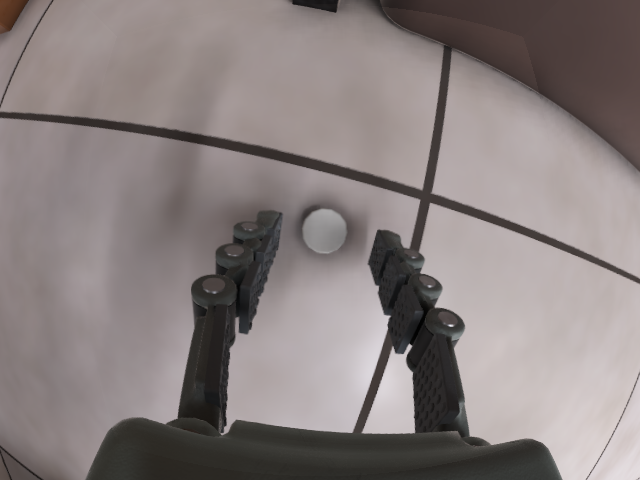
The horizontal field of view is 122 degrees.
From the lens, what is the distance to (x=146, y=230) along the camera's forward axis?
185 mm

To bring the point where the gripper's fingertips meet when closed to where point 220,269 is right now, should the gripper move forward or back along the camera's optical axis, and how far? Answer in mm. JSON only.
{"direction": "back", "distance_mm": 41}

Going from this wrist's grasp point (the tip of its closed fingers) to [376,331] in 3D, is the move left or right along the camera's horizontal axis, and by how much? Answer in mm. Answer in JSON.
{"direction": "right", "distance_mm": 35}

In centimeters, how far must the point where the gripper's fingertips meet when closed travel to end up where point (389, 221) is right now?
6.6

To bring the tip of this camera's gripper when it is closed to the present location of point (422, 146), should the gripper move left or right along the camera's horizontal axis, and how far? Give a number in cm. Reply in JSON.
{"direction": "right", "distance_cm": 6.8}

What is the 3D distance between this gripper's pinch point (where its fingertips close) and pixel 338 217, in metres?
0.039

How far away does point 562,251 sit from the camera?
0.207m

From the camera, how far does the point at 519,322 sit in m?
0.205

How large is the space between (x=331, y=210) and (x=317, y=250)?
26 mm

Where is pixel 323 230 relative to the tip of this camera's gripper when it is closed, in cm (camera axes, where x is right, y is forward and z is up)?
(-0.2, 3.1, 1.3)

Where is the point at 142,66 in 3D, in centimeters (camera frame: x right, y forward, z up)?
(-14.1, 18.1, 13.7)

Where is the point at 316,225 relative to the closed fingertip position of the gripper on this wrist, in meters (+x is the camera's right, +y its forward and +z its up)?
(-0.006, 0.031, 0.016)

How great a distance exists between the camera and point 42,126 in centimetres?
17.5

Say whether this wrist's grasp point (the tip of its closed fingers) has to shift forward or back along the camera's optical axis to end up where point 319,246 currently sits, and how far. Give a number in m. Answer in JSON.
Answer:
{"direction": "forward", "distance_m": 0.031}

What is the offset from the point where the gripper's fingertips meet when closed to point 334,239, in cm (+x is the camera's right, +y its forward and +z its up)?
(0.5, 3.2, 0.8)

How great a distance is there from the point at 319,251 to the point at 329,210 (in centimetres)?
2.5

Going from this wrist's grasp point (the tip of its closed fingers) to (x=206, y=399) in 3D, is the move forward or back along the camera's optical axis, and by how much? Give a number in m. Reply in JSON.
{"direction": "back", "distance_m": 0.091}

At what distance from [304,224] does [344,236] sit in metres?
0.025

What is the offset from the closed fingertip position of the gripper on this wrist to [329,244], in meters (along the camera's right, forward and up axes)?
(0.002, 0.032, 0.005)

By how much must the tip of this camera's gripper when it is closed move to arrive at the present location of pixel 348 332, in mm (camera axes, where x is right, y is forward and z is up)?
(15, 46, -55)
